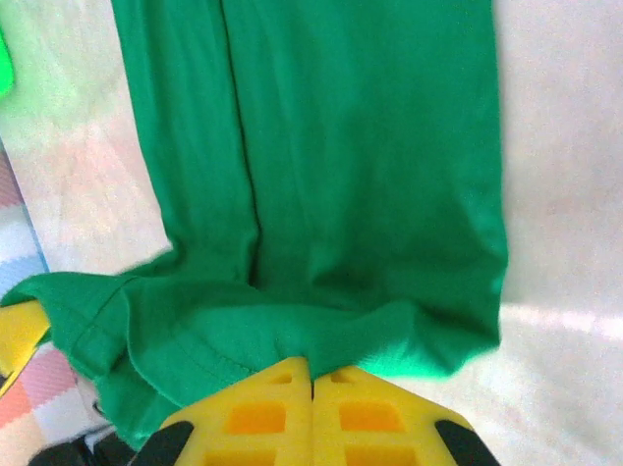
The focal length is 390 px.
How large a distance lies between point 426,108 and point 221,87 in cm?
12.5

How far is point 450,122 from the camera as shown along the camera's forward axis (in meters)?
0.150

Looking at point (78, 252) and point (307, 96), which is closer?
point (307, 96)

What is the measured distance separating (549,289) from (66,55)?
16.22 inches

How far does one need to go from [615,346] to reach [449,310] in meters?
0.058

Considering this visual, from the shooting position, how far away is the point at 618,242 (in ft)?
0.433

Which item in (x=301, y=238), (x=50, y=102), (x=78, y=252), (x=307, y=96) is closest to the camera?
(x=307, y=96)

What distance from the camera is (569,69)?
126 mm

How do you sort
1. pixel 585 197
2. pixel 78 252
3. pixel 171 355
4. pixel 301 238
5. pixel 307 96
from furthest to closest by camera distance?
pixel 78 252, pixel 301 238, pixel 307 96, pixel 171 355, pixel 585 197

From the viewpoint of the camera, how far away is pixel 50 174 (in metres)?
0.461

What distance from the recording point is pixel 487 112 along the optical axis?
14.3 cm

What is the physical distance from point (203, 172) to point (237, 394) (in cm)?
20.5

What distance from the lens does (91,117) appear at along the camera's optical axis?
1.139 feet

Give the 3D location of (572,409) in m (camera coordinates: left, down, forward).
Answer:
(-0.106, 0.072, 0.157)

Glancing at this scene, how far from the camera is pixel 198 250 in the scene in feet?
0.922

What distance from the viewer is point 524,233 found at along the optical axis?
15.0cm

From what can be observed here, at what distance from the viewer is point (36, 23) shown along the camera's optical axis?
362 mm

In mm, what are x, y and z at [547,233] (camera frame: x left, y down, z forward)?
(-88, 0, 145)

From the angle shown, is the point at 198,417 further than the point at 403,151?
No

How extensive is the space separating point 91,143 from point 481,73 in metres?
0.352

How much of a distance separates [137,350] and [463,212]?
15.5 cm

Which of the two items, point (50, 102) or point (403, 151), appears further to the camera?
point (50, 102)

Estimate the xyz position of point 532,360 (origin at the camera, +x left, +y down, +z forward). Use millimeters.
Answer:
(-93, 54, 162)
